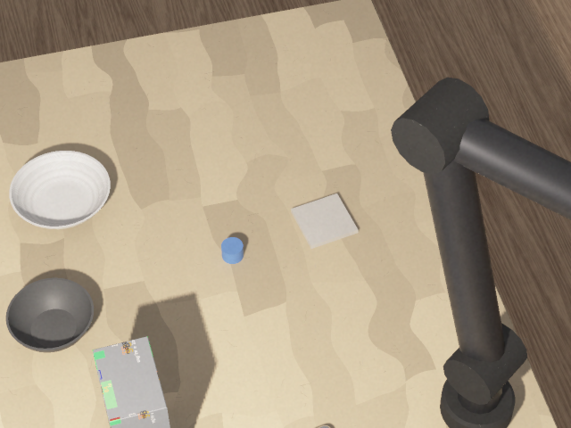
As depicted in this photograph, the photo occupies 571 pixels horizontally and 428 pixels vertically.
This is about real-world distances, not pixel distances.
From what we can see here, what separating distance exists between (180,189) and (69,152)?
0.167m

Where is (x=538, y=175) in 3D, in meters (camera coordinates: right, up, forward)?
(0.252, 0.039, 1.340)

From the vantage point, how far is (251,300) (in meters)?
1.784

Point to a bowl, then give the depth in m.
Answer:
[60,189], 1.900 m

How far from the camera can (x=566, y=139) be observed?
111.95 inches

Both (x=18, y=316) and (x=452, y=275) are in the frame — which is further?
(x=18, y=316)

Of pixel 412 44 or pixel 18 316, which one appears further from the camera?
pixel 412 44

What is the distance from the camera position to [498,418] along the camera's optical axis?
64.13 inches

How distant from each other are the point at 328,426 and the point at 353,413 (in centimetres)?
4.2

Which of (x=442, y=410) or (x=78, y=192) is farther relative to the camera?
(x=78, y=192)

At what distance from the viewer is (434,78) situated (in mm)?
2960

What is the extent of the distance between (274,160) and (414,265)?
0.876 feet

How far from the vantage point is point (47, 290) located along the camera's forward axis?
1.768 metres

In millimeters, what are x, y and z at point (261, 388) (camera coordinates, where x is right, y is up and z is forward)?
(-30, -220, 1699)

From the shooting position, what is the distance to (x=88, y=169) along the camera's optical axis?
1.905m

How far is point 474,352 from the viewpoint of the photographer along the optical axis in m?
1.545

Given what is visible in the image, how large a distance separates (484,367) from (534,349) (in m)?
1.002

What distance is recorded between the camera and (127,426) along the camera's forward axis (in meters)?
1.505
